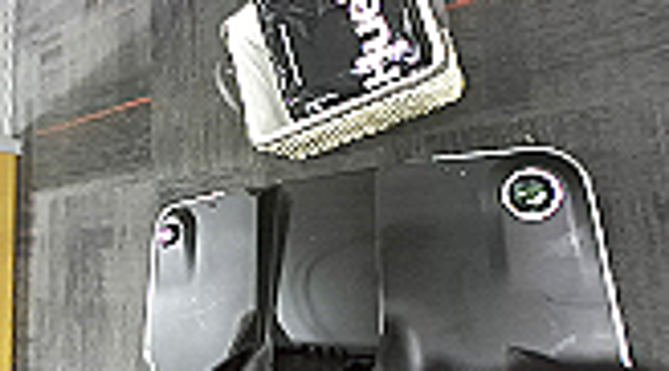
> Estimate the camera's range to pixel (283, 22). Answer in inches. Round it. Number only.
26
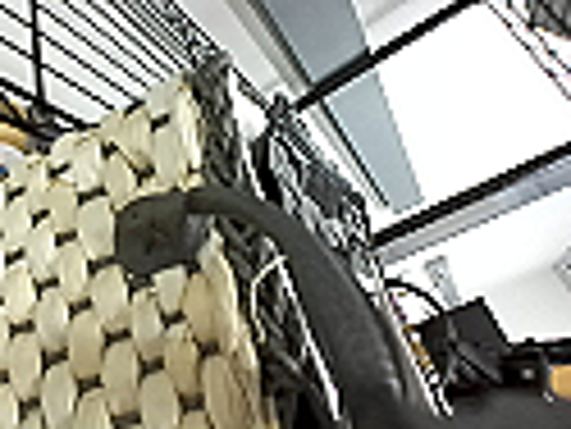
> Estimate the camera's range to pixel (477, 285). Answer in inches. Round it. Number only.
138
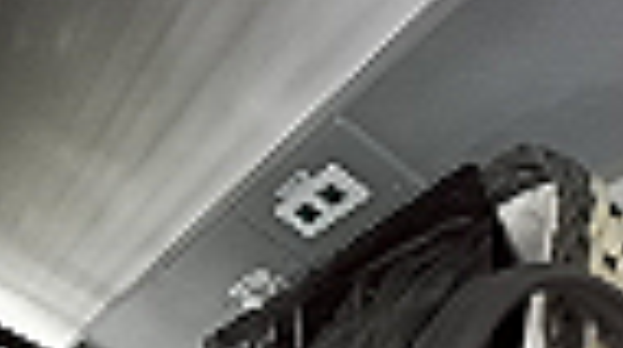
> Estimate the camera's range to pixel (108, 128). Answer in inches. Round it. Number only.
18
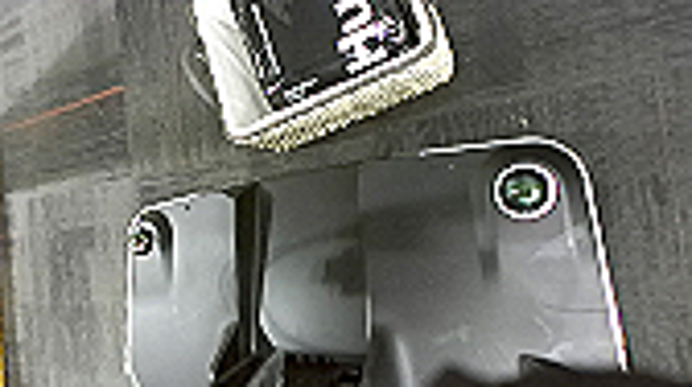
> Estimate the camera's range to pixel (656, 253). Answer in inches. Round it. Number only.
20
